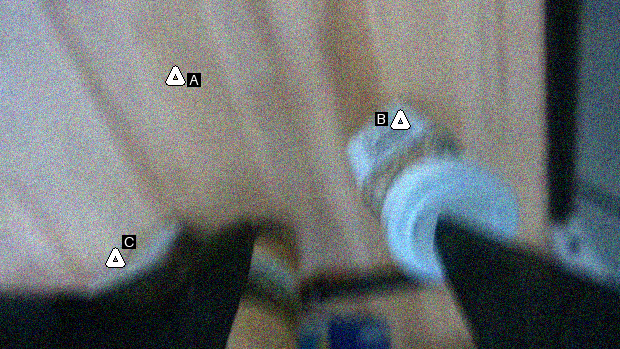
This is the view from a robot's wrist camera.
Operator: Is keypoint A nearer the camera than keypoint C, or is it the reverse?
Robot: Keypoint A
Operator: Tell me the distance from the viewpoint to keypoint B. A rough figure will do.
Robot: 16 centimetres
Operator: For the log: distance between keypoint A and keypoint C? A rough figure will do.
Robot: 15 centimetres
